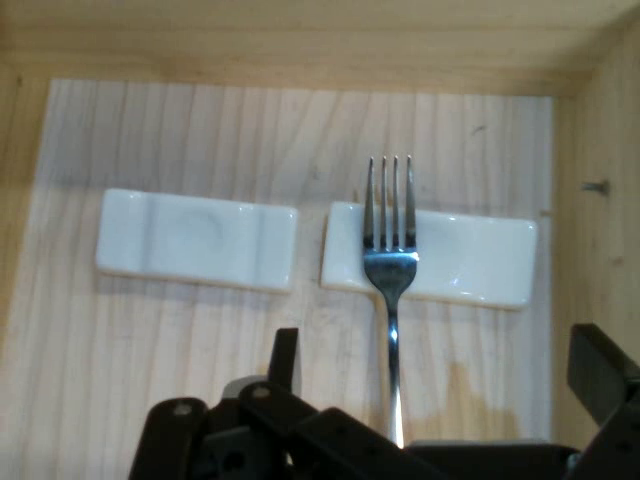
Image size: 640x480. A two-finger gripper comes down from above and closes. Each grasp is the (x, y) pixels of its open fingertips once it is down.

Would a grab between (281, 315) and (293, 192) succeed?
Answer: No

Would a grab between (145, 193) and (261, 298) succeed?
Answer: No

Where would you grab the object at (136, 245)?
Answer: [[193, 305], [212, 185]]

